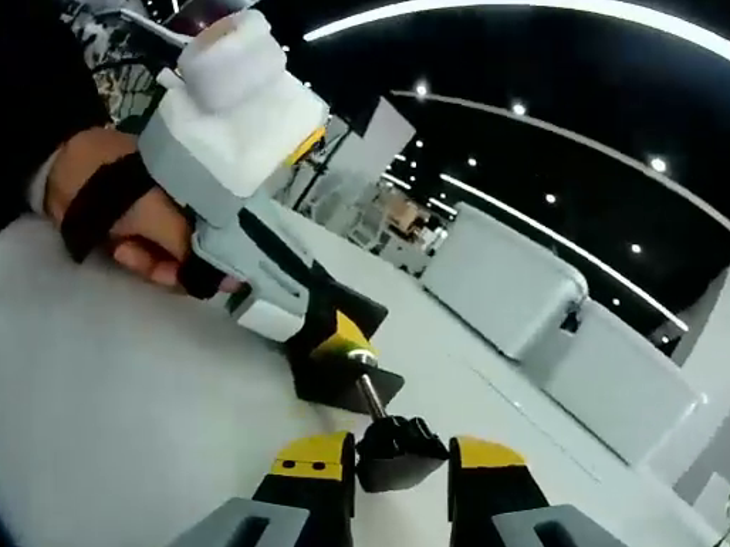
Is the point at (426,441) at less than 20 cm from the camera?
Yes

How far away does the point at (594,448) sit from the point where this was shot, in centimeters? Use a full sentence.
In camera coordinates, the point at (594,448) has a depth of 35.8 cm.

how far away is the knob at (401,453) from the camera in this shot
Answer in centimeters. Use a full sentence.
From the viewpoint of this photo, the knob at (401,453) is 9.1 cm away.

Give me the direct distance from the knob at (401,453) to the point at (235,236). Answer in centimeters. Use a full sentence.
Measured point to point, the knob at (401,453) and the point at (235,236) are 11.5 cm apart.

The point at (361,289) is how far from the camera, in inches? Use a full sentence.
Along the camera's viewing axis, the point at (361,289) is 17.1 in out.

